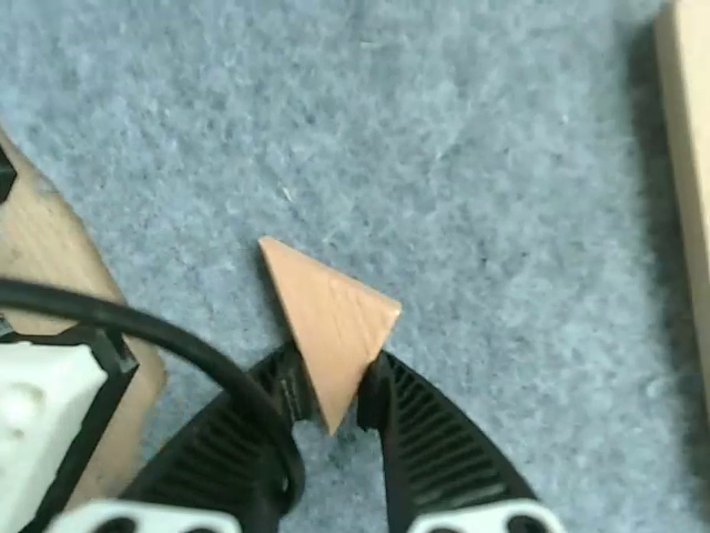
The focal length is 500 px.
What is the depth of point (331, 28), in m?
0.109
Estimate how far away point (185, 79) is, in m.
0.112
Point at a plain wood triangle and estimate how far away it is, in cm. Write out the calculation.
Pixel: (341, 321)
Edge pixels: (294, 336), (392, 299)
Apparent size = sqrt((392 - 294)**2 + (336 - 299)**2) = 105 px
Physical size ~ 2.4 cm
Depth = focal length * physical size / apparent size = 500 * 2.4 / 105 = 11.4 cm
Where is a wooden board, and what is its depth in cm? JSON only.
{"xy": [46, 244], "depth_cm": 12.1}
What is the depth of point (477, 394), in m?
0.124
